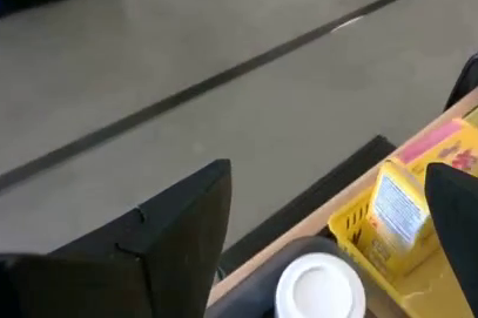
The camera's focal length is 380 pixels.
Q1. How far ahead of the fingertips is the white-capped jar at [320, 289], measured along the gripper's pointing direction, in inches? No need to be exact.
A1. 2

